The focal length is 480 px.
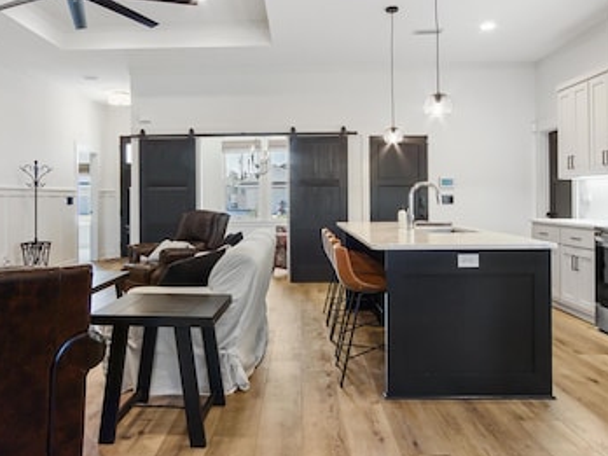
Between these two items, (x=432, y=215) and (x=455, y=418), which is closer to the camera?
(x=455, y=418)

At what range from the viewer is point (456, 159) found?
21.9 ft

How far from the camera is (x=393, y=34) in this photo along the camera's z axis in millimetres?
5108

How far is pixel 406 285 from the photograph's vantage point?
2.81 metres

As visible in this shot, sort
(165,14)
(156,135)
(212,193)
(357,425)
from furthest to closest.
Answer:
(212,193) → (156,135) → (165,14) → (357,425)

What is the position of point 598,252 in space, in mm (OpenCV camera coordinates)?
(2454, 191, 4183)

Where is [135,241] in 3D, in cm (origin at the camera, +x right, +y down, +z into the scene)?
(-238, 18, 671)

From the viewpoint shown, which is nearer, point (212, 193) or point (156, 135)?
point (156, 135)

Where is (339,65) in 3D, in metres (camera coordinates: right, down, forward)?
(0.47, -2.17, 6.32)

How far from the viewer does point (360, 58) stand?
6.01 metres

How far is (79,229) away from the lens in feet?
27.5

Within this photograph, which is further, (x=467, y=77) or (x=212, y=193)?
(x=212, y=193)

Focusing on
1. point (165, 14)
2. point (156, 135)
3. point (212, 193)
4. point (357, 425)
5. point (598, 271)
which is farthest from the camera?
point (212, 193)

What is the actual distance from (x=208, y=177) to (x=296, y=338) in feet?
14.9

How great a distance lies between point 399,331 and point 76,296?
176cm

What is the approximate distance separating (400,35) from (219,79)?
8.60 ft

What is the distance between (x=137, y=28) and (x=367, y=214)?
147 inches

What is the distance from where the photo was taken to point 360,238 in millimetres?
3289

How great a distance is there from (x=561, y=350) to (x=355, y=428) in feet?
6.76

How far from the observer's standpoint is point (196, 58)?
5.90m

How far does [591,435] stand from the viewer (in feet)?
8.05

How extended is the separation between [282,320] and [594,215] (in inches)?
136

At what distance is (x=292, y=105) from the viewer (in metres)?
6.56
